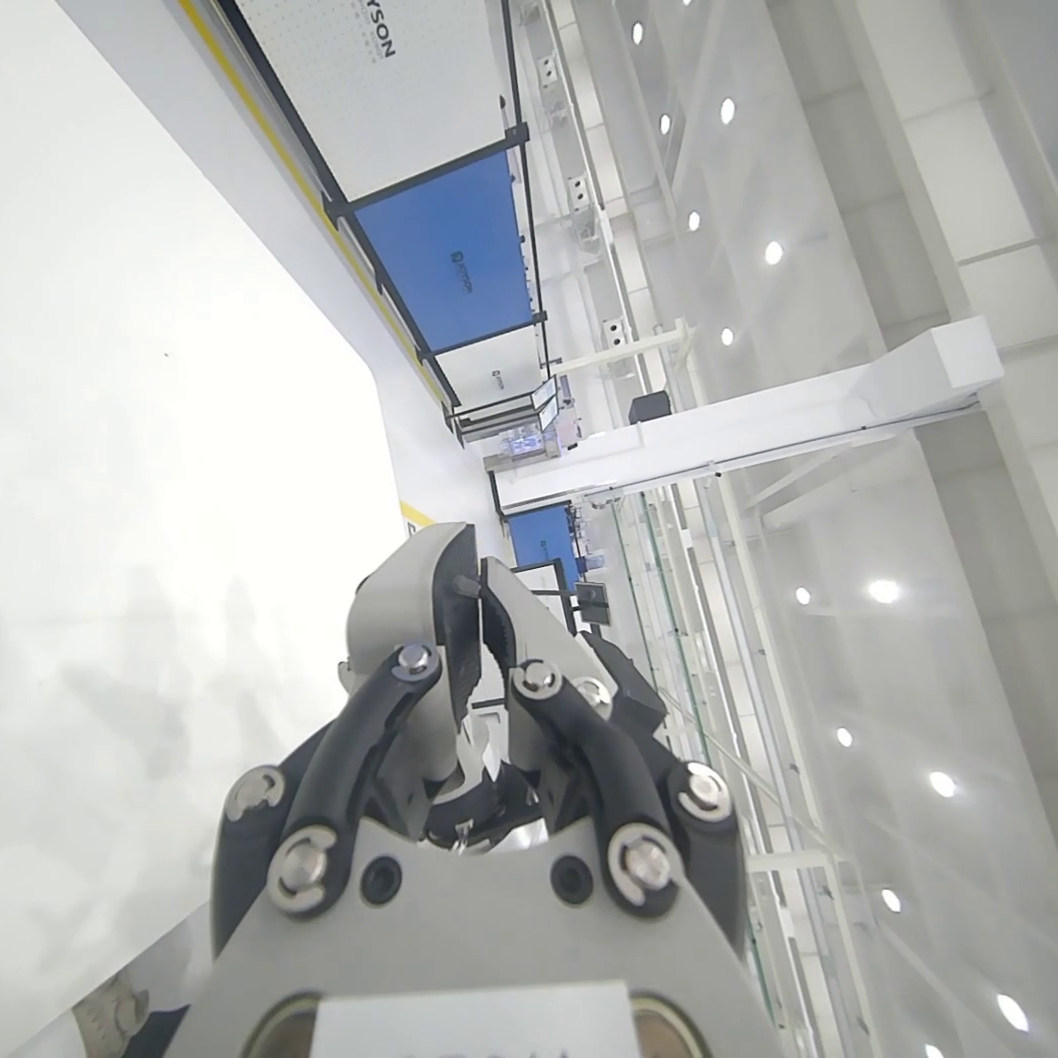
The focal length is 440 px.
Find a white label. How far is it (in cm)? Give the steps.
Pixel: (557, 1019)
Edges: (318, 1019), (631, 1019)
Apparent size = 631 − 318 = 313 px
Physical size ≈ 3.3 cm
Depth = focal length × physical size ÷ apparent size = 440 × 3.3 ÷ 313 = 4.6 cm
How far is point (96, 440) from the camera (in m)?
0.259
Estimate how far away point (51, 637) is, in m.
0.218
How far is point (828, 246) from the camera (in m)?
2.940
